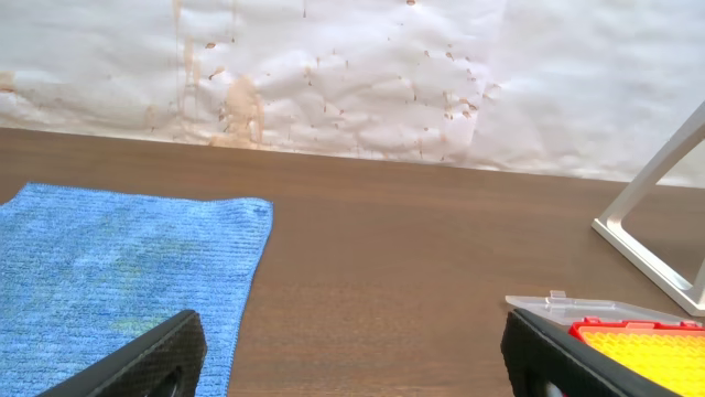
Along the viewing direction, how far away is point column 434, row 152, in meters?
Around 0.626 metres.
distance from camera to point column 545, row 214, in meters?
Around 0.523 metres.
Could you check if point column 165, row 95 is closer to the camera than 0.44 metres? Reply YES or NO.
NO.
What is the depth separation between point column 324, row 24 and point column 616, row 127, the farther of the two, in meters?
Around 0.099 metres.
